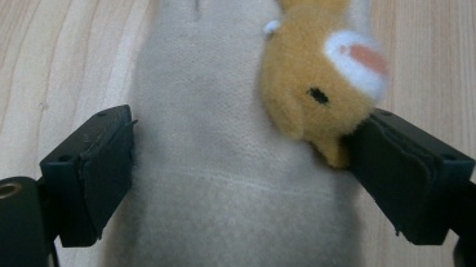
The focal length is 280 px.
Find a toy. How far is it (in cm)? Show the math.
Location: (324, 74)
Endpoints: (262, 69), (386, 69)
Apparent span = 386 − 262 = 124 px
Real span ≈ 3.7 cm
Depth = focal length × real span / apparent span = 280 × 3.7 / 124 = 8.4 cm
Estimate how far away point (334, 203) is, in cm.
9.2
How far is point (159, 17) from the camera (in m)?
0.119
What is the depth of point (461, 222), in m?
0.065
